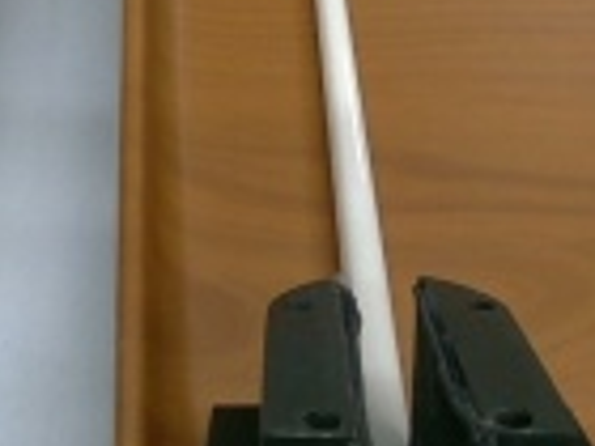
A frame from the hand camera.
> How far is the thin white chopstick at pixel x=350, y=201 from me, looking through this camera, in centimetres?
13.5 cm
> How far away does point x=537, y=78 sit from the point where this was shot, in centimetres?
16.4 cm
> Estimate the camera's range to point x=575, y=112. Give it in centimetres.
16.1 cm
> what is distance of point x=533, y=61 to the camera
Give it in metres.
0.167 m
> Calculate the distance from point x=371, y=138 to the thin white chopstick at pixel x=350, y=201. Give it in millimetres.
17 mm
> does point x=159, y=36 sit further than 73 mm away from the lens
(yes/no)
yes
